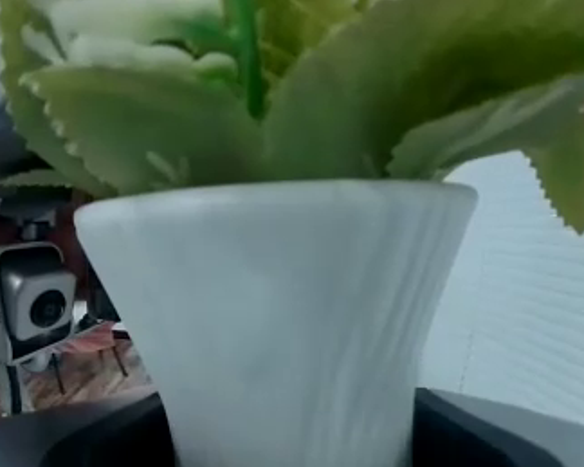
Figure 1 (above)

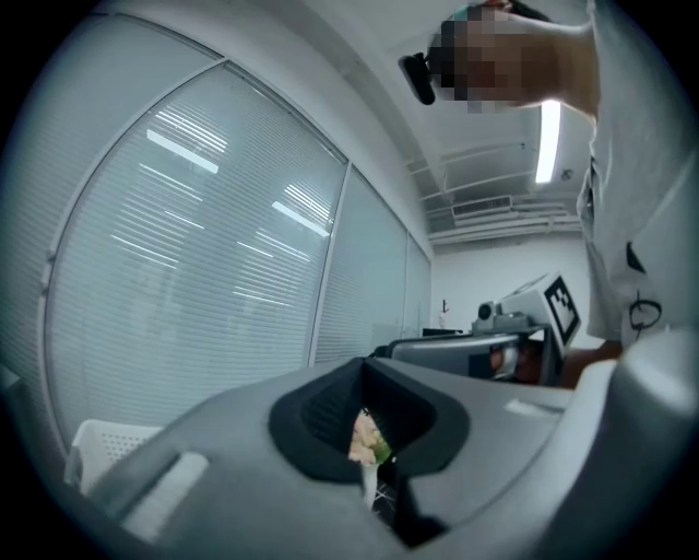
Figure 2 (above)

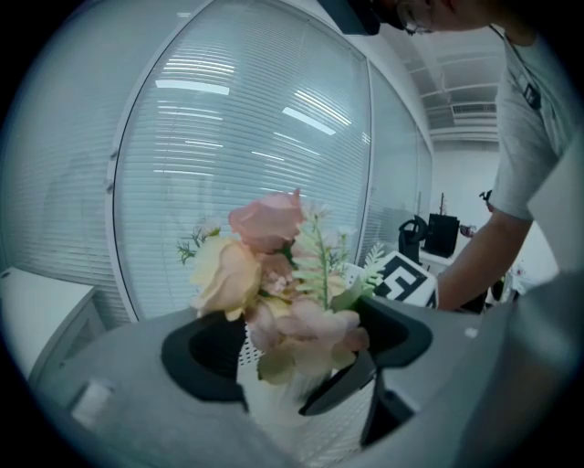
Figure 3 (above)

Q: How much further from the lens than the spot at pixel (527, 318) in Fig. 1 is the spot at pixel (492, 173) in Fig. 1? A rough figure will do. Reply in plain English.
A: Something like 3 inches.
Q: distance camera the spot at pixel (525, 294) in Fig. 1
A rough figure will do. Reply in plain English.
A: Roughly 14 inches from the viewpoint.
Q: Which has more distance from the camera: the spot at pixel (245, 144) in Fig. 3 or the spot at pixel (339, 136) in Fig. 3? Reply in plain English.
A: Looks like the spot at pixel (339, 136) in Fig. 3.
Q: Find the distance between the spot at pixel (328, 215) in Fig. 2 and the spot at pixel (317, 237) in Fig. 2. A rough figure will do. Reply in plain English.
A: Just about 7 inches.
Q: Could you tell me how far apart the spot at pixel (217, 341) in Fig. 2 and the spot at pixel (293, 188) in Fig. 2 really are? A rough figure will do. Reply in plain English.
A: Somewhere around 31 inches.
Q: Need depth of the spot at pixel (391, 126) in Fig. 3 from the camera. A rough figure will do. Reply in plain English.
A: Roughly 32 inches.
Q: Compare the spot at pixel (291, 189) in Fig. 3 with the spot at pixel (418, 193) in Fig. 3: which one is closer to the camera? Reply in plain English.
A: Looks like the spot at pixel (291, 189) in Fig. 3.
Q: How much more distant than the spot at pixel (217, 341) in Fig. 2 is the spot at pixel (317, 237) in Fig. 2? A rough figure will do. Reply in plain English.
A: It's 15 inches deeper.
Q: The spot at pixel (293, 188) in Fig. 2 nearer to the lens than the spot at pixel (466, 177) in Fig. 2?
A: yes
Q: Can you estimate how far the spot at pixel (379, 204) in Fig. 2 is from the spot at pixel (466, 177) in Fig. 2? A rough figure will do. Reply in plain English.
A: Approximately 70 inches.
